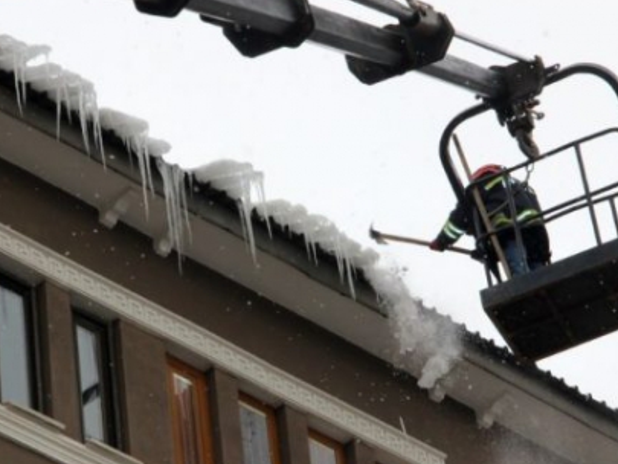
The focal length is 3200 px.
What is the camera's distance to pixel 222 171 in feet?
75.6

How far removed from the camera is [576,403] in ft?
85.9

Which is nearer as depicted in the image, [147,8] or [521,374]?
[147,8]

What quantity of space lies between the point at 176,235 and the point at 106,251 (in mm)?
562

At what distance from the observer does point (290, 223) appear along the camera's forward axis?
2362 centimetres

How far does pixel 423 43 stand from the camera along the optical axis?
68.8ft

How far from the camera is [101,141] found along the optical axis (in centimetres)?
2205

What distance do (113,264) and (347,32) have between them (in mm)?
3155

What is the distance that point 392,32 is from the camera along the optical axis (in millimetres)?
21034

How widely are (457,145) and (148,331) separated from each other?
2.78 m

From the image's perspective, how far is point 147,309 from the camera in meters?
22.9

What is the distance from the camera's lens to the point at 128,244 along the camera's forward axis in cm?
2299

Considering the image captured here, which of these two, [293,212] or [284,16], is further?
[293,212]

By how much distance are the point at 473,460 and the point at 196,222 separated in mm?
3885

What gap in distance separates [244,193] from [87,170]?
141 cm

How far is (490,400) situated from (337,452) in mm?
1832

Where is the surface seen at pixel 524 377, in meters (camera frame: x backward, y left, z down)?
(-25.68, -1.72, 1.17)

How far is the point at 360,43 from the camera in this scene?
20657 millimetres

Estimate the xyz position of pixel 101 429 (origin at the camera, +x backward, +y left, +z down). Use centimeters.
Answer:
(-2224, 144, 137)

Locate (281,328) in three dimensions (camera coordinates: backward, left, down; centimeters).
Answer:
(-2419, 21, 73)

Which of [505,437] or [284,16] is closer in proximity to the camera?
[284,16]
